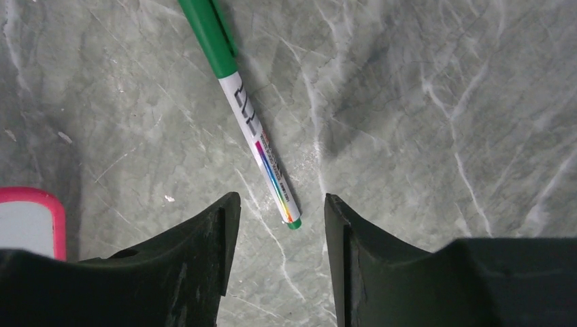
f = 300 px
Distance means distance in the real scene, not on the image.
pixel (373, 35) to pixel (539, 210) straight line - 15.1 centimetres.
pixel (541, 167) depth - 16.2 centimetres.
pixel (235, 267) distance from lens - 22.0 centimetres.
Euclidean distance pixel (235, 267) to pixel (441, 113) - 17.2 centimetres.
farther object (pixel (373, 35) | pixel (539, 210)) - Pixel (539, 210).
